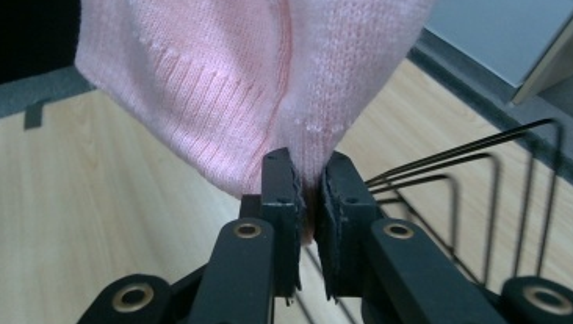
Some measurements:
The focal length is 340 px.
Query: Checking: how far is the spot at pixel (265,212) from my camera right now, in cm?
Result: 7.8 cm
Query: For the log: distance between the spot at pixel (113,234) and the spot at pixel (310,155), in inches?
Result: 12.3 in
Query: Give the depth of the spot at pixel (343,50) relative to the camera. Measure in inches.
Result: 3.1 in
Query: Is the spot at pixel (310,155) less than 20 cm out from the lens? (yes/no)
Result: yes
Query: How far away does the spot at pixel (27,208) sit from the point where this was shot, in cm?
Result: 35.2 cm
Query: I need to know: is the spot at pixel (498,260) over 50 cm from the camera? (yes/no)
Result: no
